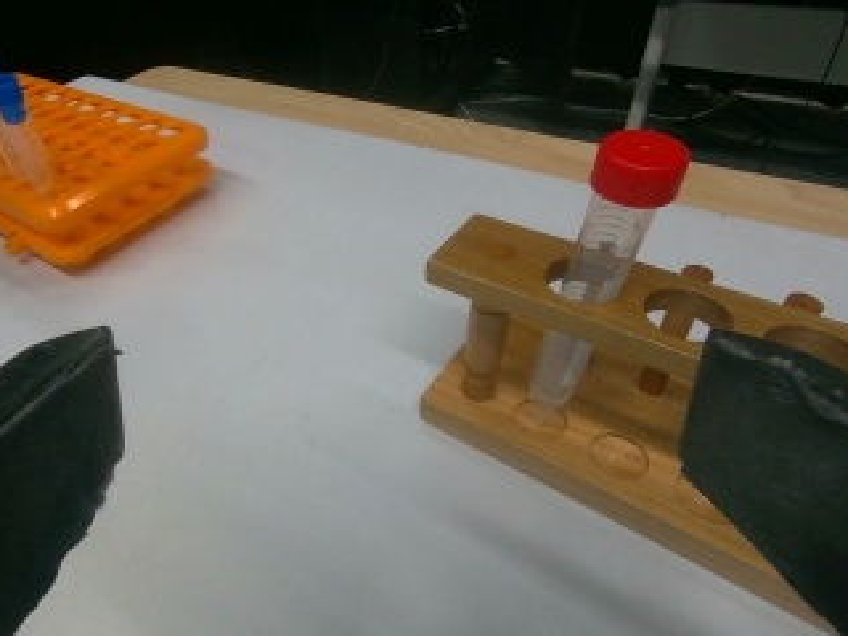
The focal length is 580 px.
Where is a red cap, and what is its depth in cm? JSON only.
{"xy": [639, 165], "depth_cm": 13.5}
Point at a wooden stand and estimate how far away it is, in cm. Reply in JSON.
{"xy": [600, 454], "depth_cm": 20.9}
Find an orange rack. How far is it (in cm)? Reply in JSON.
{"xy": [128, 165], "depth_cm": 34.2}
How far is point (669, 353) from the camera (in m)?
0.154
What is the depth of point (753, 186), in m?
0.391
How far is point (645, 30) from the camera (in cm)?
179.2
